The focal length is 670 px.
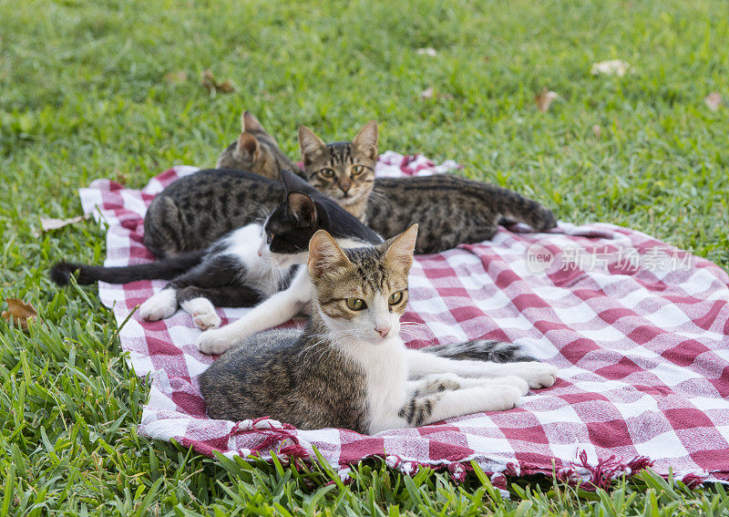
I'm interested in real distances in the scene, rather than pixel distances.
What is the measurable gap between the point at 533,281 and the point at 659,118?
9.58 feet

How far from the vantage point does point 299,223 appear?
3488 mm

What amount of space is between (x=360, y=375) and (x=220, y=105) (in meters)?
4.72

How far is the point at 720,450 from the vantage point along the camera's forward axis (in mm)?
2520

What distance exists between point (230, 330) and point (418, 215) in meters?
1.73

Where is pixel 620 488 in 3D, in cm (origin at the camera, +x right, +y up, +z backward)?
(90, -81, -236)

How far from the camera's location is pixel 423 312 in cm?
387

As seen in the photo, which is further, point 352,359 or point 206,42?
point 206,42

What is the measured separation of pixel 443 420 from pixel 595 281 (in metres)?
1.69

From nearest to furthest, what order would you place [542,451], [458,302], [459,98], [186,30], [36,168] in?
[542,451], [458,302], [36,168], [459,98], [186,30]

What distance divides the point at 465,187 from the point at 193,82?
3784 millimetres

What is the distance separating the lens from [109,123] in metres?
6.43

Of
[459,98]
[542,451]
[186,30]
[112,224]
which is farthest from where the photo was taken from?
[186,30]

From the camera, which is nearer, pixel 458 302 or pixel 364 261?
pixel 364 261

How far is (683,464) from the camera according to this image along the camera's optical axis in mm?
2471

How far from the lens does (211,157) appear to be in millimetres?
5832

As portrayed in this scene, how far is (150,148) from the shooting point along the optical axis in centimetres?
608

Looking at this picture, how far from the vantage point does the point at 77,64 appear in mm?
7484

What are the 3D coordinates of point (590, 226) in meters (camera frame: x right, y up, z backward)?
(1.55, 0.22, -4.60)

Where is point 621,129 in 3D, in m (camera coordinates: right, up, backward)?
(2.29, 1.15, -5.97)

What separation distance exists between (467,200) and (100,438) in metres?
2.94

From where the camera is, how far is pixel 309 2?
8.82 m

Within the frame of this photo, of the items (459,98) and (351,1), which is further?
(351,1)
